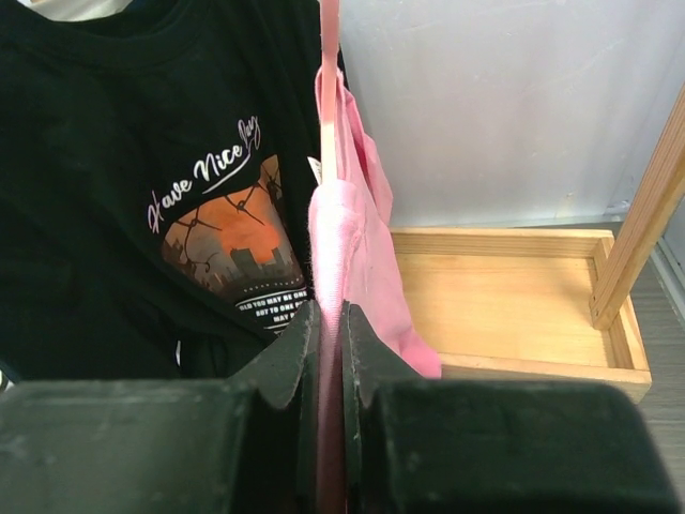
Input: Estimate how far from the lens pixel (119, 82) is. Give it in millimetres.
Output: 303 mm
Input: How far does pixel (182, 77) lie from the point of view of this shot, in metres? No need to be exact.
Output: 0.34 m
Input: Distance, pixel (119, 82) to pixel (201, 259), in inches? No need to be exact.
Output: 7 in
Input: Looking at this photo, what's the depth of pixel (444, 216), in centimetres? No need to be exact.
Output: 75 cm
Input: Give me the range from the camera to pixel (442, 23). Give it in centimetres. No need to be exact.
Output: 52 cm
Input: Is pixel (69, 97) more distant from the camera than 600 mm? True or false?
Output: false
